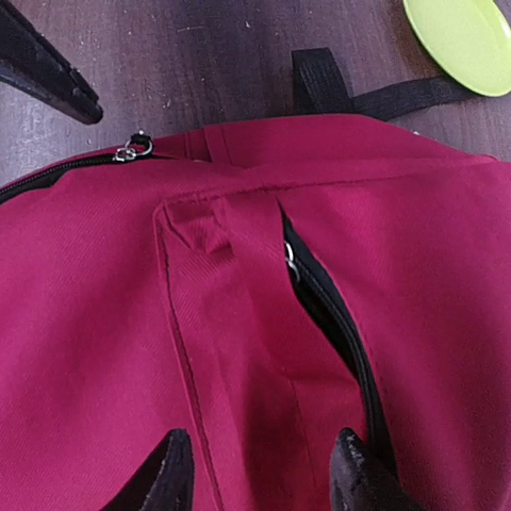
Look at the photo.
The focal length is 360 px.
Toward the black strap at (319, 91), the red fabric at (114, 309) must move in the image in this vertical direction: up.
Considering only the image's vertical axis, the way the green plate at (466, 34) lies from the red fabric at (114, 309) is up.
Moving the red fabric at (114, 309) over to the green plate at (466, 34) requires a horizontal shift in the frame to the right.
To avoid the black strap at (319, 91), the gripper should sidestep left.
